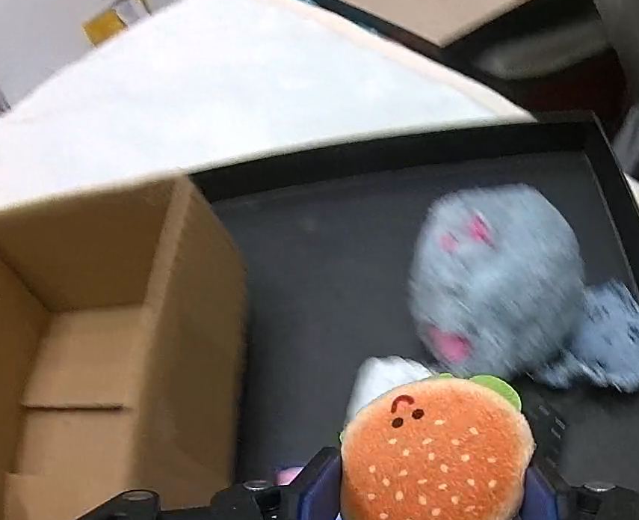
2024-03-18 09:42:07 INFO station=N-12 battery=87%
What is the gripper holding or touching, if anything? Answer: An orange strawberry-like plush toy
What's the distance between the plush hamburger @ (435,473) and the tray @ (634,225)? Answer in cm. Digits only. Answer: 21.9
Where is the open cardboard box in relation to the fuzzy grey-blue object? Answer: The open cardboard box is to the left of the fuzzy grey-blue object.
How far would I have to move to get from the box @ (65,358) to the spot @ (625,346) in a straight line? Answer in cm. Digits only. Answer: 30.9
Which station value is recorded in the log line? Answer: The recorded station value is N-12.
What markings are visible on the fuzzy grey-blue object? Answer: Pink patches
